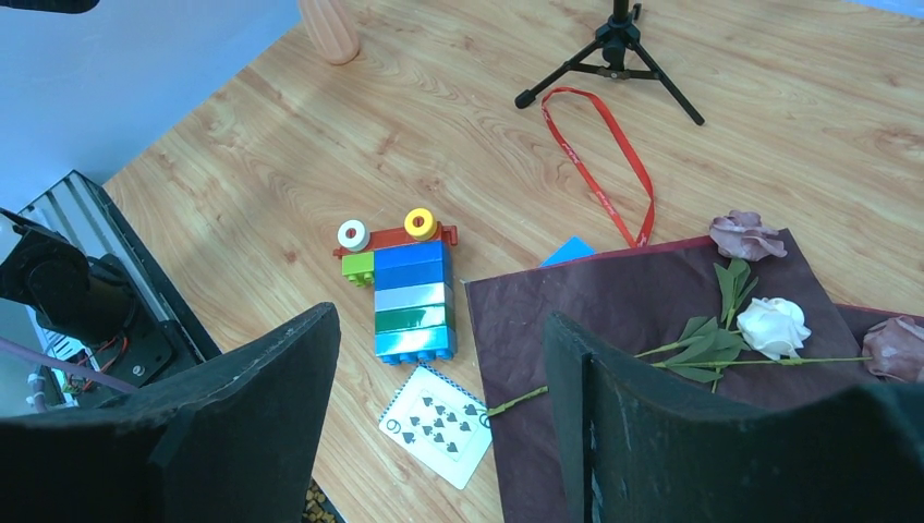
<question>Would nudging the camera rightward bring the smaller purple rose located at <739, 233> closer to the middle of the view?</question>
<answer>Yes.</answer>
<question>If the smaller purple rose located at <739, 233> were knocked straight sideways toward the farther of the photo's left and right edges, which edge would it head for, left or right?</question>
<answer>Left.</answer>
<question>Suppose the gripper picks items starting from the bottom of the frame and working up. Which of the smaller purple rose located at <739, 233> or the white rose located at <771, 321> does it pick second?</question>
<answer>The smaller purple rose.</answer>
